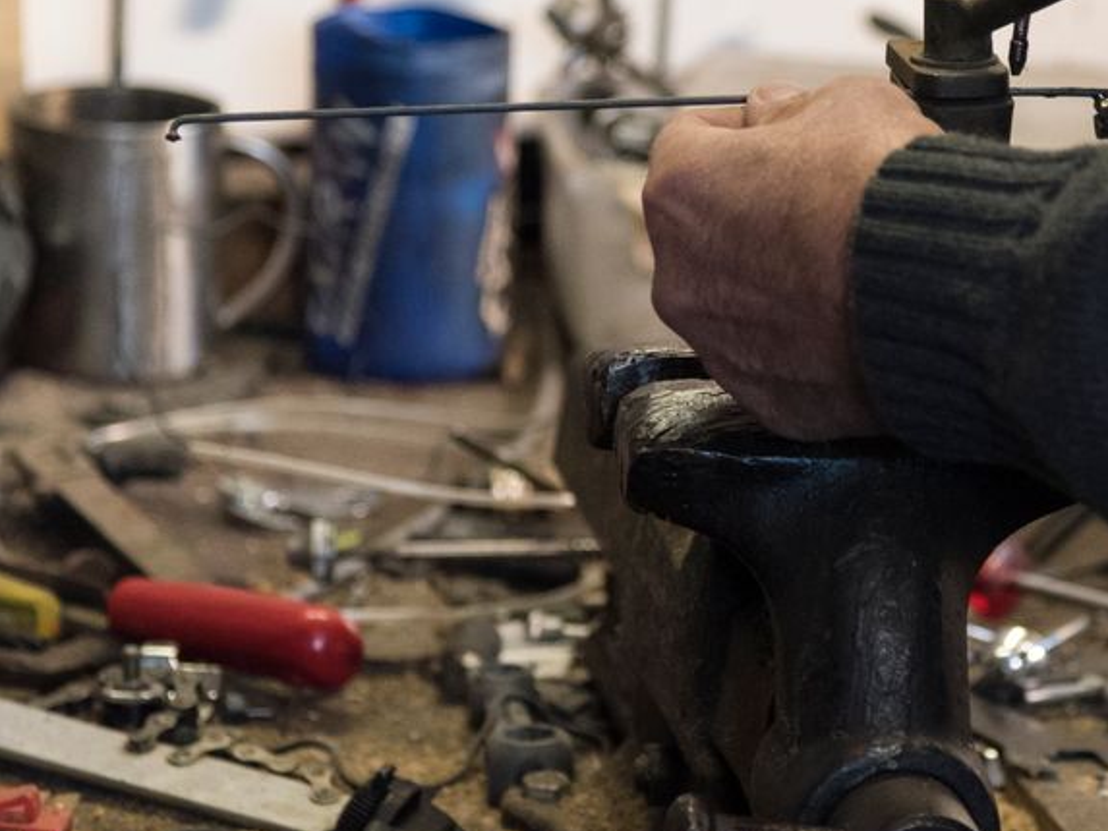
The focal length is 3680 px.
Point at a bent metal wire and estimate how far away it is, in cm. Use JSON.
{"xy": [559, 107], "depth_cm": 102.1}
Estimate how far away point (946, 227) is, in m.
0.931
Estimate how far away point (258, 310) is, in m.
1.574
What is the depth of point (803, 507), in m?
1.004
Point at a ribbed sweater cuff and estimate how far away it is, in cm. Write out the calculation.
Pixel: (950, 290)
Endpoints: (933, 457), (967, 140)
Size in pixels = sqrt((967 - 933)^2 + (457 - 140)^2) = 319 px
Physical size: about 8.1 cm
Depth = focal length * physical size / size in pixels = 3680 * 8.1 / 319 = 93.4 cm
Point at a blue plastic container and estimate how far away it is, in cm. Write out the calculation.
Pixel: (410, 200)
Endpoints: (405, 379), (410, 8)
Size in pixels = sqrt((410 - 405)^2 + (379 - 8)^2) = 371 px
Physical size: about 15.2 cm
Depth = focal length * physical size / size in pixels = 3680 * 15.2 / 371 = 150.8 cm
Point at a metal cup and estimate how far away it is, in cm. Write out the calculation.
Pixel: (132, 232)
Endpoints: (115, 87), (149, 379)
Size in pixels = sqrt((149 - 115)^2 + (379 - 87)^2) = 294 px
Physical size: about 11.8 cm
Depth = focal length * physical size / size in pixels = 3680 * 11.8 / 294 = 147.7 cm
